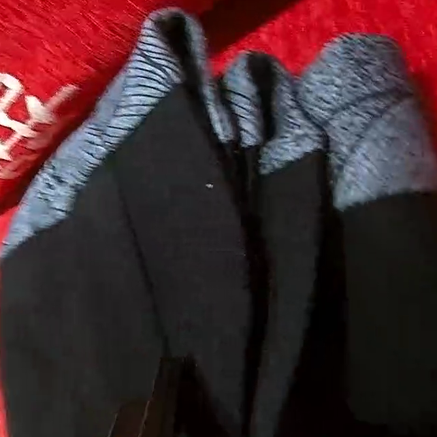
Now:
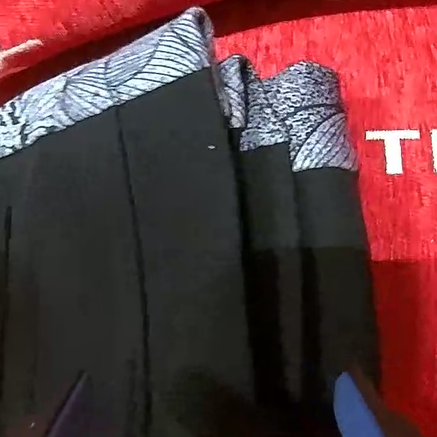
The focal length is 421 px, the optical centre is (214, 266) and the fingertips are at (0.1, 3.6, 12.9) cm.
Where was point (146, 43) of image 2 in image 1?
[124, 72]
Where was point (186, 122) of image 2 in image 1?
[175, 157]
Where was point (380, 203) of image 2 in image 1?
out of view
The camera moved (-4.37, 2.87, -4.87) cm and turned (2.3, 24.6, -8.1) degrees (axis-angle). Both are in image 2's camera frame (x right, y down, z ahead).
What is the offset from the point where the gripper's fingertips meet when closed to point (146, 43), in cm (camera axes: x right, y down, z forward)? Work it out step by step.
In image 1: (124, 72)
Lens distortion: large, but it has little effect on this depth
With the camera's turn undone = (124, 72) rotated by (-2.3, -24.6, 8.1) degrees = (-58, 30)
Shift in x = -58 − 146 = -204 px
Pixels from centre = -58 − 214 = -272 px
Depth = (focal length × move right − pixels from centre × move ahead) ÷ shift = (421 × (-4.37) − (-272) × (-4.87)) ÷ (-204) = (-1839.77 − 1324.64) ÷ (-204) = -3164.41 ÷ (-204) = 15.5 cm
Right of the camera ≈ -2.8 cm
Down from the camera ≈ -9.3 cm
Offset = (right, down, depth) − fingertips = (-2.8, -9.3, 15.5) − (0.1, 3.6, 12.9) = (-2.9, -12.9, 2.6) cm
Between the fingers? no
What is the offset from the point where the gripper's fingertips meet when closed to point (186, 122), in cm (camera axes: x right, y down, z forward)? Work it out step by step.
In image 1: (175, 157)
Lens distortion: small
With the camera's turn undone = (175, 157) rotated by (-2.3, -24.6, 8.1) degrees = (-8, 142)
Shift in x = -8 − 186 = -194 px
Pixels from centre = -8 − 214 = -222 px
Depth = (focal length × move right − pixels from centre × move ahead) ÷ shift = (421 × (-4.37) − (-222) × (-4.87)) ÷ (-194) = (-1839.77 − 1081.14) ÷ (-194) = -2920.91 ÷ (-194) = 15.1 cm
Right of the camera ≈ -1.1 cm
Down from the camera ≈ -5.4 cm
Offset = (right, down, depth) − fingertips = (-1.1, -5.4, 15.1) − (0.1, 3.6, 12.9) = (-1.2, -9.0, 2.2) cm
Between the fingers? no
